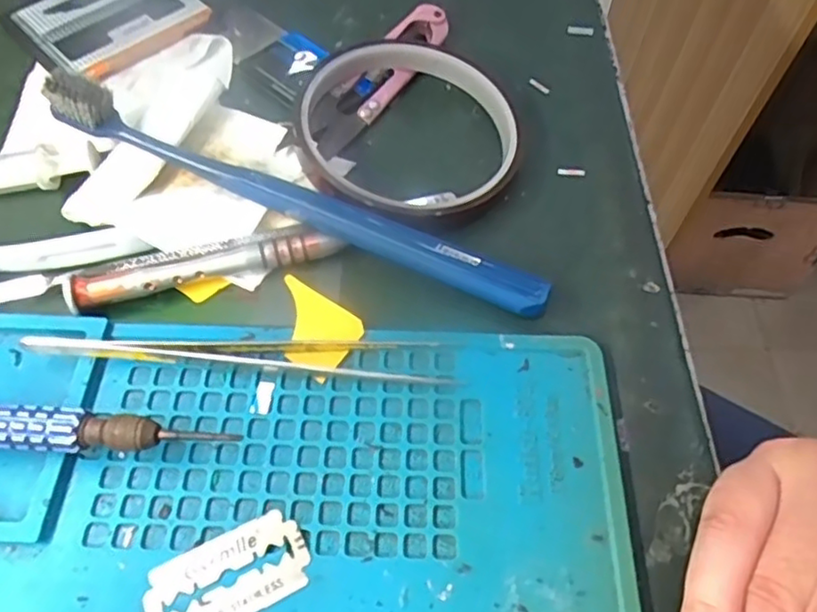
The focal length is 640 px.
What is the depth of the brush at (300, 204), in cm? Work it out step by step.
Edges: (44, 86), (546, 306)
Physical size parallel to the image plane ≈ 18.7 cm
Size in the image = √((546 − 44)² + (306 − 86)²) = 548 px
Depth = focal length × physical size / size in the image = 640 × 18.7 / 548 = 21.8 cm
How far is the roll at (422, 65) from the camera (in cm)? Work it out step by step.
Edges: (294, 129), (520, 129)
Physical size parallel to the image plane ≈ 8.6 cm
Size in the image = 520 − 294 = 226 px
Depth = focal length × physical size / size in the image = 640 × 8.6 / 226 = 24.4 cm
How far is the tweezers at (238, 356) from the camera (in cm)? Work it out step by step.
Edges: (21, 345), (447, 378)
Physical size parallel to the image plane ≈ 13.3 cm
Size in the image = √((447 − 21)² + (378 − 345)²) = 427 px
Depth = focal length × physical size / size in the image = 640 × 13.3 / 427 = 19.9 cm
